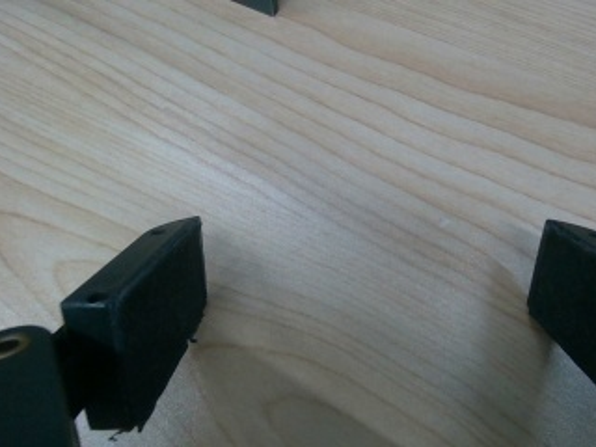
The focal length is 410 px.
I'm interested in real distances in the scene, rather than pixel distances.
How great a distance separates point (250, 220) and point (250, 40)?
0.243 feet

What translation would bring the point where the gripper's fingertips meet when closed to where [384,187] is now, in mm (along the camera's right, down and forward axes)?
(8, -17, 4)

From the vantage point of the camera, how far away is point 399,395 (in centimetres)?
9.1

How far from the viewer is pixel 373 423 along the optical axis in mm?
89

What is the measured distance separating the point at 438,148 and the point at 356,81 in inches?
1.46

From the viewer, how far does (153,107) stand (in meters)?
0.136

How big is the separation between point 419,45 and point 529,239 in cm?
7.9

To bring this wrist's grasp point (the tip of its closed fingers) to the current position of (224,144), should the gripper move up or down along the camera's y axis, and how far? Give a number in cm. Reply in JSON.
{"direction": "up", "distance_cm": 3.1}

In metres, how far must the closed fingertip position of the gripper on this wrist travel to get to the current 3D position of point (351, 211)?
0.010

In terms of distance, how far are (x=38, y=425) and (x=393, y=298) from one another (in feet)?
0.249

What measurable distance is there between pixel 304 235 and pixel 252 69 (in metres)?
0.066

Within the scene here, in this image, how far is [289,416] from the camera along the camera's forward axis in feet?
0.300

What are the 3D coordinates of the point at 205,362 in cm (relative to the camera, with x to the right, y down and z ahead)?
(-2.2, 3.3, 9.8)

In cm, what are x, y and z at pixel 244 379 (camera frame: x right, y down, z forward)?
(-1.2, 3.6, 9.6)

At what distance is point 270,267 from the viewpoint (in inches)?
4.23

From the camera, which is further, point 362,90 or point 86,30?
point 86,30

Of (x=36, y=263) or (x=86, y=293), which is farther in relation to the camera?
(x=36, y=263)

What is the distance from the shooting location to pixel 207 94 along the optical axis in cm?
13.7

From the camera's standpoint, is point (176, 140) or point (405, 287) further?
point (176, 140)

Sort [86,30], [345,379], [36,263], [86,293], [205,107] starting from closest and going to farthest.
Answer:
[86,293]
[345,379]
[36,263]
[205,107]
[86,30]

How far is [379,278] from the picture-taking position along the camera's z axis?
0.104 meters

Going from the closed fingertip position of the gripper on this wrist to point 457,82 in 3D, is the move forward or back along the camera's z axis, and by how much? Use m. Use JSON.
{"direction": "forward", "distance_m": 0.021}

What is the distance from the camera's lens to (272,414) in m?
0.092

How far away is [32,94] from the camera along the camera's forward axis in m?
0.143

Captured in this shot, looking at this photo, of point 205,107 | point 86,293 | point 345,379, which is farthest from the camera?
point 205,107

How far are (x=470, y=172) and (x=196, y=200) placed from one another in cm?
8.0

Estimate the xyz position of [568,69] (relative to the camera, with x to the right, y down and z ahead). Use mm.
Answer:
(93, -53, 132)
